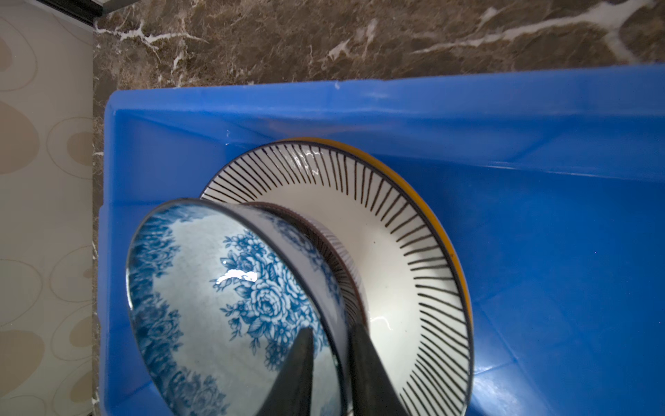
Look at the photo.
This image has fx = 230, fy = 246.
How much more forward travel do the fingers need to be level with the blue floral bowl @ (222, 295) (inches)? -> 1.4
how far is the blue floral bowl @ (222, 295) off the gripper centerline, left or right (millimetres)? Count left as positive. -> 60
